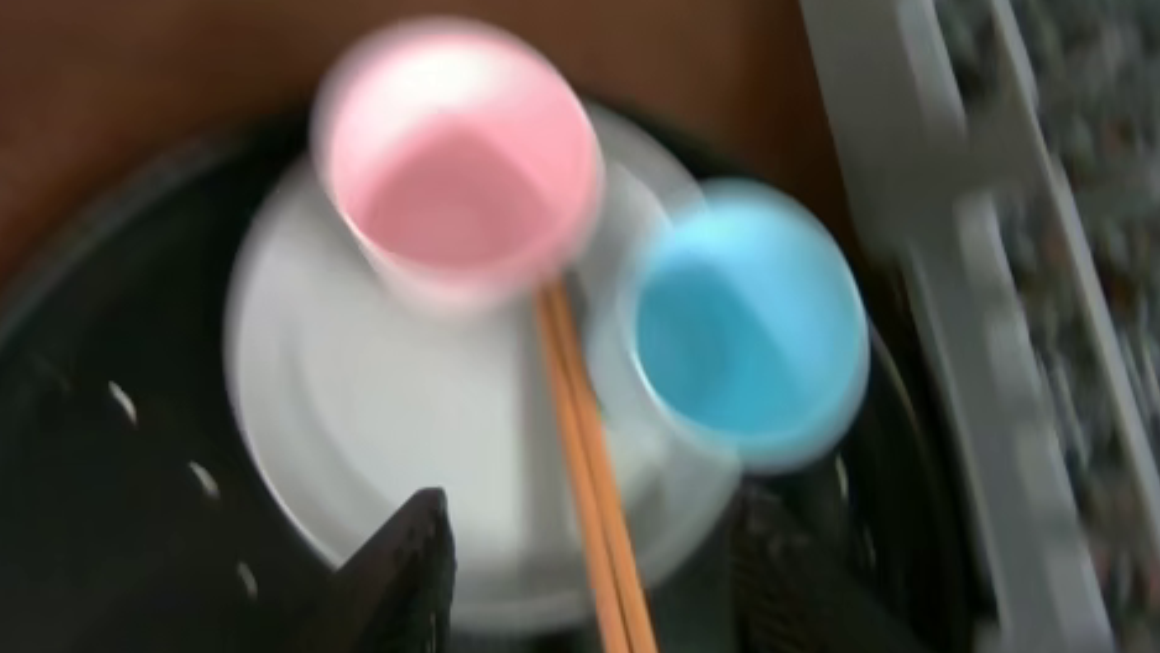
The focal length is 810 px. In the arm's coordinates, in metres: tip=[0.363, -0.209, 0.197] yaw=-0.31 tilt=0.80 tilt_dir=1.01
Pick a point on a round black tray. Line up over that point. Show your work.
Round black tray: pixel (43, 575)
Going straight down, the gripper lands at: (450, 512)
Offset right in the image: about -0.125 m
Offset up in the image: about -0.019 m
Image right, in the arm's axes = (cos(yaw), sin(yaw)) = (cos(-0.31), sin(-0.31)) = (0.952, -0.305)
Image up, in the arm's axes = (-sin(yaw), cos(yaw)) = (0.305, 0.952)
Move = offset right * image right + offset up * image up = -0.125 * (0.952, -0.305) + (-0.019) * (0.305, 0.952) = (-0.125, 0.020) m
Goal = tip + move = (0.363, -0.209) + (-0.125, 0.020) = (0.238, -0.189) m
Length of the move = sqrt((-0.125)^2 + 0.020^2) = 0.127 m
Lined up to begin with (within 0.02 m)? 0.127 >= 0.02, so no
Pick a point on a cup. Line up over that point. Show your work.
Cup: pixel (730, 342)
Going straight down, the gripper lands at: (450, 512)
Offset right in the image: about 0.087 m
Offset up in the image: about 0.056 m
Image right, in the arm's axes = (cos(yaw), sin(yaw)) = (cos(-0.31), sin(-0.31)) = (0.952, -0.305)
Image up, in the arm's axes = (-sin(yaw), cos(yaw)) = (0.305, 0.952)
Move = offset right * image right + offset up * image up = 0.087 * (0.952, -0.305) + 0.056 * (0.305, 0.952) = (0.100, 0.027) m
Goal = tip + move = (0.363, -0.209) + (0.100, 0.027) = (0.463, -0.182) m
Length of the move = sqrt(0.100^2 + 0.027^2) = 0.104 m
Lined up to begin with (within 0.02 m)? 0.104 >= 0.02, so no
